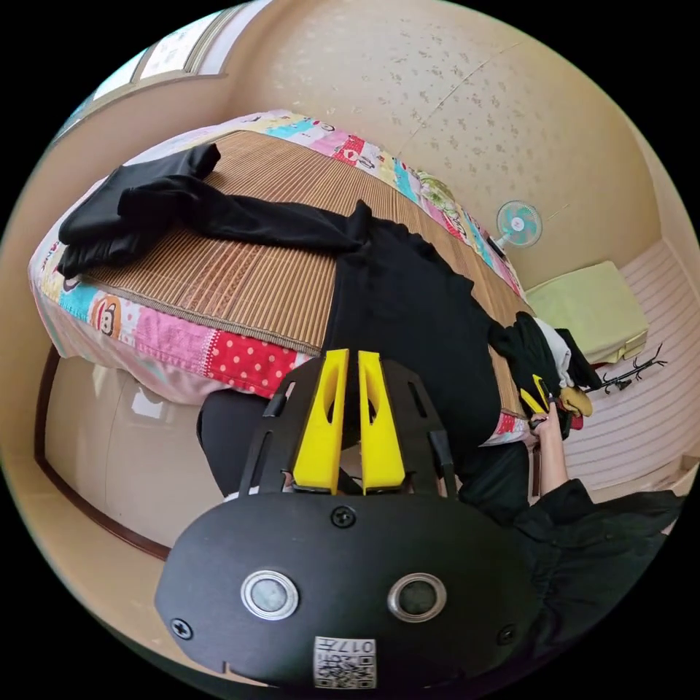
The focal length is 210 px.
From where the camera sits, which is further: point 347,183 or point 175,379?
point 347,183

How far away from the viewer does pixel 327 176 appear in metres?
0.52

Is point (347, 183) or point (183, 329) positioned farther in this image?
point (347, 183)

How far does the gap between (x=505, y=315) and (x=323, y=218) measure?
3.105ft

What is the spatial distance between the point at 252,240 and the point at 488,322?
673 mm

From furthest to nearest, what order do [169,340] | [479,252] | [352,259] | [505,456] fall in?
[479,252], [505,456], [352,259], [169,340]

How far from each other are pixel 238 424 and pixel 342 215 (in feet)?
1.56

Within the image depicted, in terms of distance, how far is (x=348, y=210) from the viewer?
487mm

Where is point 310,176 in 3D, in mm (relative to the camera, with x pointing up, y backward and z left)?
(552, -483, 126)

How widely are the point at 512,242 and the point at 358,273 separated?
65.82 inches

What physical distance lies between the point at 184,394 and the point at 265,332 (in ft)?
0.59

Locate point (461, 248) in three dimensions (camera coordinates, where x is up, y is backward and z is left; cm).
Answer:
(54.0, -86.3, -54.4)

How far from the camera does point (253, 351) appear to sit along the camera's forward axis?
25.1 cm

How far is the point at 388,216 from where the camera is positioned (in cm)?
59.3

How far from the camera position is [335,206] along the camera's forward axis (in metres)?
0.46

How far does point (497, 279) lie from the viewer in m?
0.99

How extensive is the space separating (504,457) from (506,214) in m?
1.67

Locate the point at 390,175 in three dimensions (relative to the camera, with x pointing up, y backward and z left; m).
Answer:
(0.950, -0.822, -0.202)

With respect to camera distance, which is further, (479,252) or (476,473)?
(479,252)

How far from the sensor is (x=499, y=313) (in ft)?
2.65

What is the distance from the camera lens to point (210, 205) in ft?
0.84

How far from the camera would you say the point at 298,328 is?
0.29 meters

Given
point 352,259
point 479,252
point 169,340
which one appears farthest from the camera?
point 479,252
